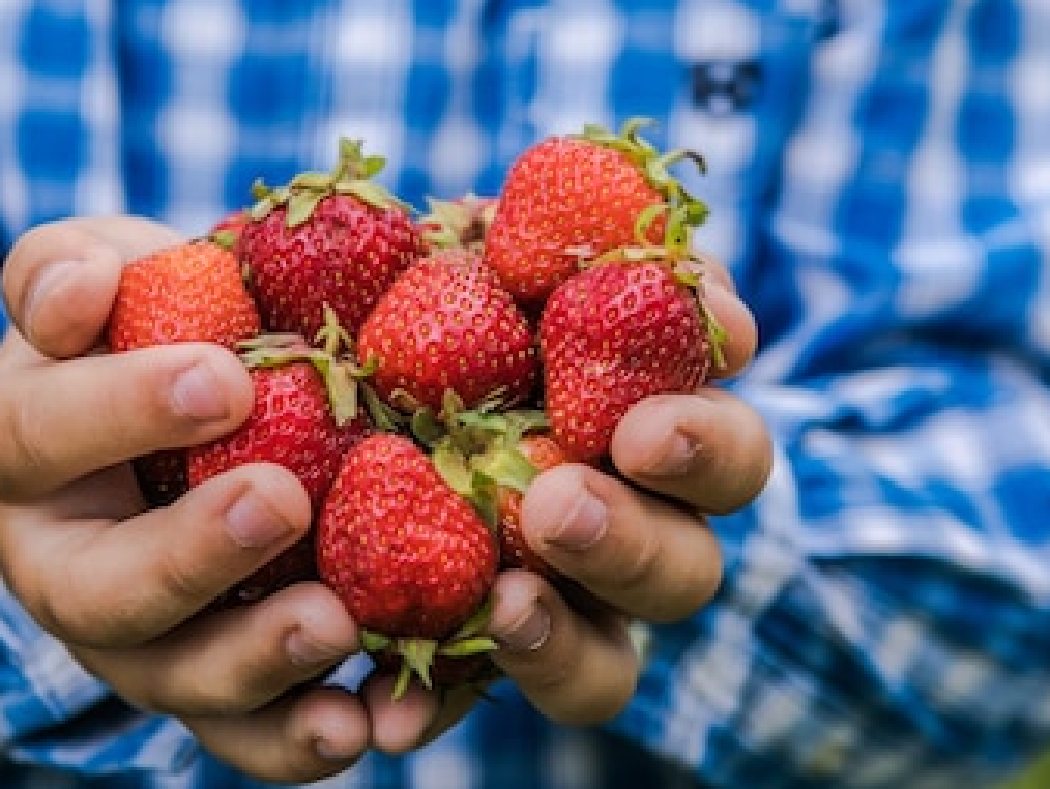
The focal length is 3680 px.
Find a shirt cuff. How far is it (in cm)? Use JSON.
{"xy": [1, 638], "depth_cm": 65.0}
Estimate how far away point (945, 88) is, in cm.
70.4
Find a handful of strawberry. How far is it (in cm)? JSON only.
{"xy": [433, 364], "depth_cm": 60.2}
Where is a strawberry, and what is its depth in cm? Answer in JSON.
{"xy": [172, 318], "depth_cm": 59.7}
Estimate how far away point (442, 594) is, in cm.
58.3
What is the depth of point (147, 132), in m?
0.711
